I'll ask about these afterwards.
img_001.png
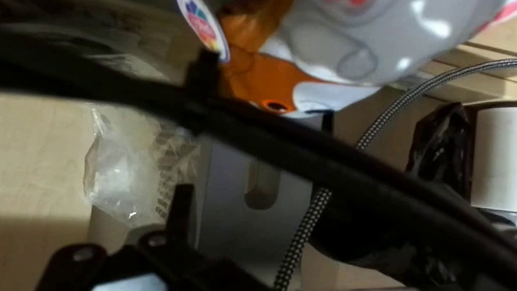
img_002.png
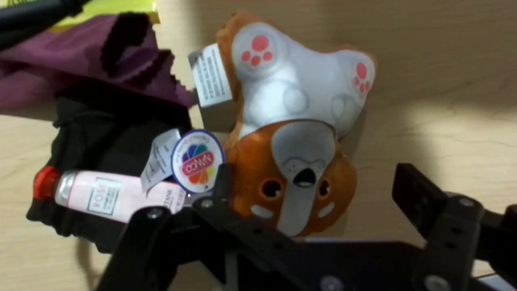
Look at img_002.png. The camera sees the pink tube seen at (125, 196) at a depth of 15.8 cm.
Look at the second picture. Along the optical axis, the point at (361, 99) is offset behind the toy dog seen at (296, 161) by 2.8 cm.
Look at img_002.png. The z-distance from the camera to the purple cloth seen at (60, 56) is 13.4 cm.
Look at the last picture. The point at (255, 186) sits 15.2 cm from the camera.
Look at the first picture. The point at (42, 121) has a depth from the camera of 42.6 cm.
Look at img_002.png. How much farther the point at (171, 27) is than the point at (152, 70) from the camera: 6.7 cm.
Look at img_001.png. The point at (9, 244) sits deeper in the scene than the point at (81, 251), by 30.9 cm.
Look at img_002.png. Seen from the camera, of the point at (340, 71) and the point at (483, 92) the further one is the point at (483, 92).
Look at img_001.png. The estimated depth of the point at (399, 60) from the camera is 12.4 cm.
